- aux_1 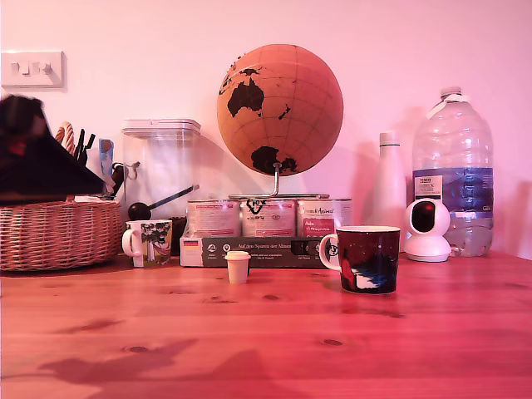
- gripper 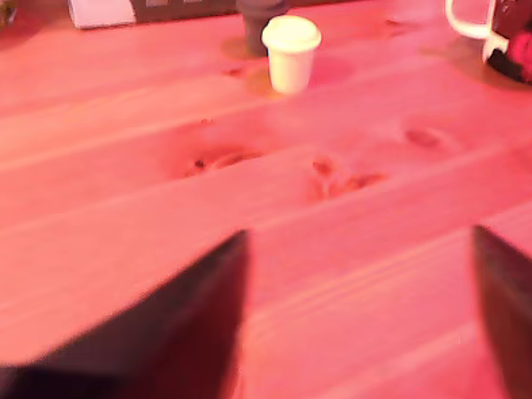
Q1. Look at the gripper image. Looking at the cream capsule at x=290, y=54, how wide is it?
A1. 0.029 metres

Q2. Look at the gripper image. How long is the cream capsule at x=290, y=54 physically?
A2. 0.051 metres

